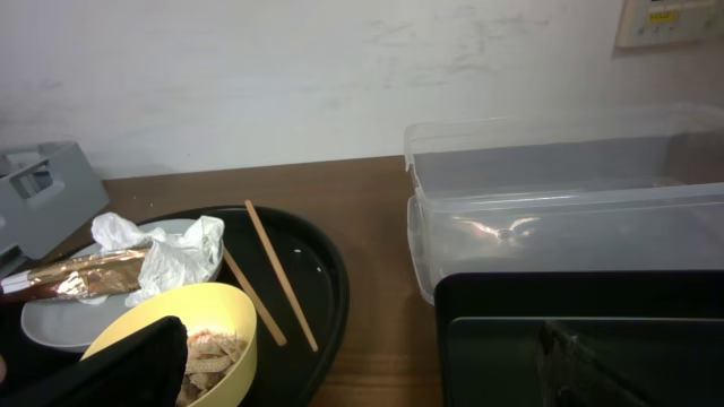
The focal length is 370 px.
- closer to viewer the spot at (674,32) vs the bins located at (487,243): bins located at (487,243)
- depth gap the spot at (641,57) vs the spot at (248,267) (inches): 5.2
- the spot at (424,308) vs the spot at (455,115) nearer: spot at (424,308)
